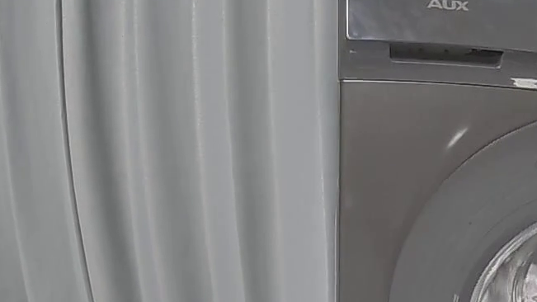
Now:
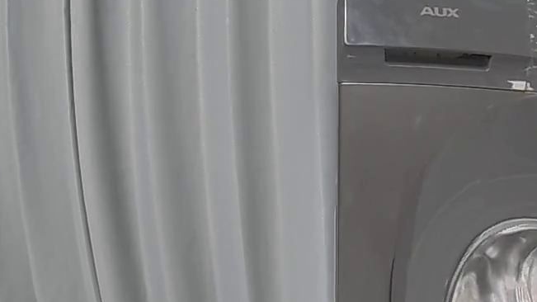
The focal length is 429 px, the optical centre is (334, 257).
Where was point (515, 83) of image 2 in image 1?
[521, 81]
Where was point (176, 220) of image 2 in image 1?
[171, 223]
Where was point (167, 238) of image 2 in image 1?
[162, 242]
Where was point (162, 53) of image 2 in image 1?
[156, 50]
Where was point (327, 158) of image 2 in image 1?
[327, 158]
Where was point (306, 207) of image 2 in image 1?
[305, 209]
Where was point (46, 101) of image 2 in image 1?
[38, 100]
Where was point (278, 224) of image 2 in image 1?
[277, 227]
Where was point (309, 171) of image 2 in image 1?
[309, 172]
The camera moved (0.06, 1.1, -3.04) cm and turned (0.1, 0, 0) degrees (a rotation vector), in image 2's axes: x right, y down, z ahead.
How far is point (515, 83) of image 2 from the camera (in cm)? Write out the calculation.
Same point in image 1: (521, 81)
Lens distortion: too large to triangulate
Depth: about 44.9 cm
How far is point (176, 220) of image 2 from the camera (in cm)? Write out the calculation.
Same point in image 1: (171, 223)
Lens distortion: too large to triangulate
Depth: about 103.1 cm
